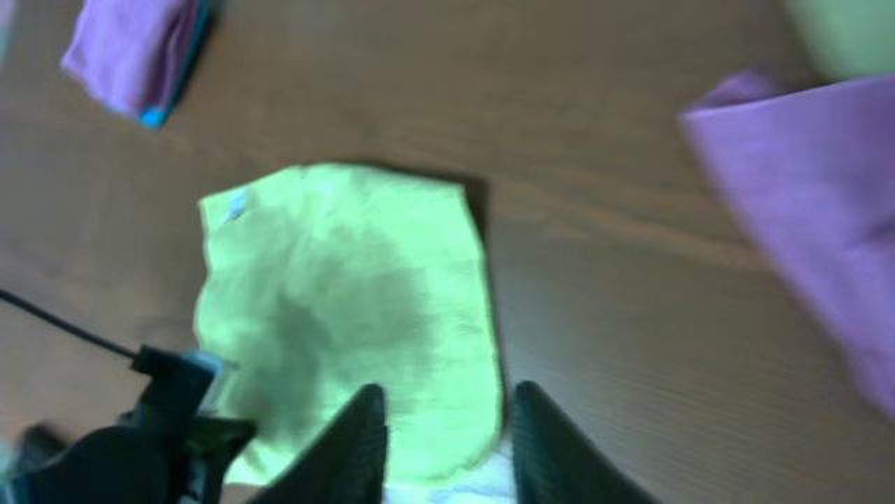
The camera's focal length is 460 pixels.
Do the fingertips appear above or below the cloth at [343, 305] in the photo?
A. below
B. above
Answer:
A. below
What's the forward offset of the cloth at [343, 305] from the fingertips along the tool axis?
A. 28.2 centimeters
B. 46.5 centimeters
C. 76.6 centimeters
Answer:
A. 28.2 centimeters
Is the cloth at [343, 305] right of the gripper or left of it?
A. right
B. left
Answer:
B. left
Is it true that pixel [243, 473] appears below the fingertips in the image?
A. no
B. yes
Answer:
B. yes
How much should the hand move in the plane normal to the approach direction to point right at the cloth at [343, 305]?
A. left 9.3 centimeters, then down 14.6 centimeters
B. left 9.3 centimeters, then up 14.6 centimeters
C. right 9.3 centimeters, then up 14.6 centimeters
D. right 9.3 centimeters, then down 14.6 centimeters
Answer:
A. left 9.3 centimeters, then down 14.6 centimeters
